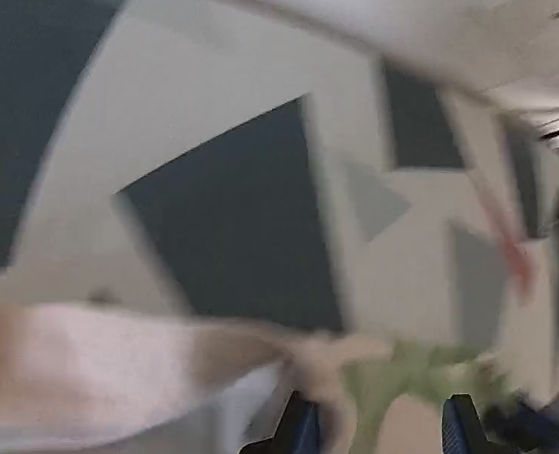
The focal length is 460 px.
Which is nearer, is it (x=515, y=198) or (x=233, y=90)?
(x=233, y=90)

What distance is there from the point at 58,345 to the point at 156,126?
83 mm

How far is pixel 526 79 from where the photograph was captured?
34.4 centimetres

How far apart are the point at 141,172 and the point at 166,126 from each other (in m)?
0.022

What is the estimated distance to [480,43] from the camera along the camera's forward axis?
29.1 centimetres

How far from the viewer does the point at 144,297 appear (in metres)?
0.142

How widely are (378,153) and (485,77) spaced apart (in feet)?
0.546

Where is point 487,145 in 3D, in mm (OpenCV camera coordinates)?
(172, -73, 360)

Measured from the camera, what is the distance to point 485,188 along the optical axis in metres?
0.337

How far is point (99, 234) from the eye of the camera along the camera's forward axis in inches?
5.45

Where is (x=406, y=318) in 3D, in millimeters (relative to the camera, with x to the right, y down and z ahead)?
(64, 47, 228)

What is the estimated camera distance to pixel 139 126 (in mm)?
158

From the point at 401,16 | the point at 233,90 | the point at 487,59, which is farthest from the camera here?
the point at 487,59

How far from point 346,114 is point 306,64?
35mm

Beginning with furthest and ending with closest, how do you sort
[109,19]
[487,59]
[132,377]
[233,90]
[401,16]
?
[487,59], [401,16], [233,90], [109,19], [132,377]

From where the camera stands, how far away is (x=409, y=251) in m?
0.247

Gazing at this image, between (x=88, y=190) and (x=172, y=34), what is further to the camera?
(x=172, y=34)

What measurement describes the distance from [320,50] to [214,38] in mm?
70

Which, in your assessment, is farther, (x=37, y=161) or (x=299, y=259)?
(x=299, y=259)

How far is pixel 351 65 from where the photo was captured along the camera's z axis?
0.253 meters

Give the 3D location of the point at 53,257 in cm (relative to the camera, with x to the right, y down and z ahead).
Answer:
(-6.8, 0.7, 12.7)

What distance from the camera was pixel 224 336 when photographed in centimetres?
14.9

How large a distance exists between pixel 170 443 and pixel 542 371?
338 millimetres
